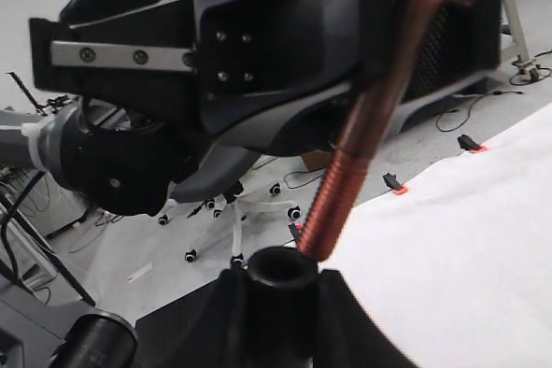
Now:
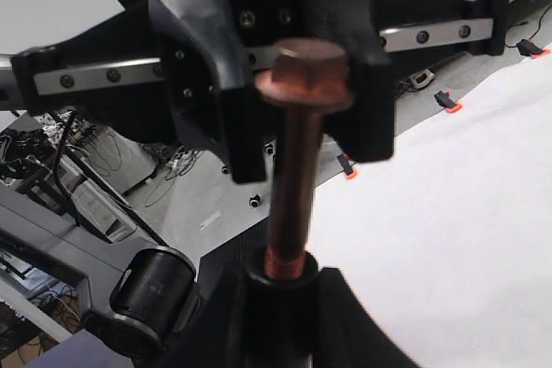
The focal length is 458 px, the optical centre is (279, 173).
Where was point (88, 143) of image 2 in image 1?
[15, 179]
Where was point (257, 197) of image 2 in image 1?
[193, 252]
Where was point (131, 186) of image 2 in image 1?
[56, 229]
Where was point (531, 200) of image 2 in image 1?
[473, 288]
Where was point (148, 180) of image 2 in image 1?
[75, 224]
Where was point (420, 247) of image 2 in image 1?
hidden
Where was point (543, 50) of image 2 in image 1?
[480, 147]
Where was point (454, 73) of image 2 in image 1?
[391, 149]
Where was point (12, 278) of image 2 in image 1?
out of view
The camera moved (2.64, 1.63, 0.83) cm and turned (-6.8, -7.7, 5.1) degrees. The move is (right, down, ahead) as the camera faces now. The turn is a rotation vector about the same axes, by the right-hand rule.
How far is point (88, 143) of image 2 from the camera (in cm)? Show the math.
Same point in image 1: (15, 179)
Lens distortion: small
Without the rotation = (15, 179) rotated by (6.8, 7.7, -5.1) degrees = (90, 145)
Shift in x = 90 − 88 = 2 px, too small to triangulate
Estimated depth ≈ 358.3 cm
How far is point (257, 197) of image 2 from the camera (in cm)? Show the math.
Same point in image 1: (193, 252)
Lens distortion: small
Without the rotation = (193, 252) rotated by (6.8, 7.7, -5.1) degrees = (261, 201)
Shift in x = 261 − 257 = 4 px, too small to triangulate
Estimated depth ≈ 253.2 cm
